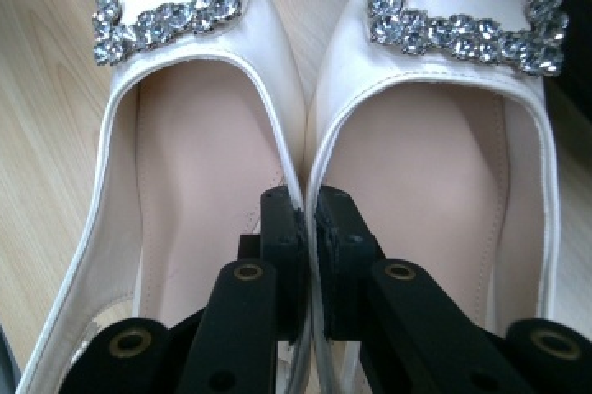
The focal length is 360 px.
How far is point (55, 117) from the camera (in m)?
0.243
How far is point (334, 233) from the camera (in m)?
0.080
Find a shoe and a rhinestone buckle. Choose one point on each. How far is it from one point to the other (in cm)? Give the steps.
Shoe: at (428, 130), depth: about 13.8 cm
Rhinestone buckle: at (467, 36), depth: about 9.7 cm
Offset across the image: about 1.9 cm
Depth offset = 13.8 - 9.7 = 4.1 cm
Distance = sqrt(offset across the image^2 + depth offset^2) = sqrt(1.9^2 + 4.1^2) = 4.5 cm
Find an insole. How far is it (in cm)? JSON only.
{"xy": [208, 160], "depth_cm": 15.2}
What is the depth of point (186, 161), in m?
0.152
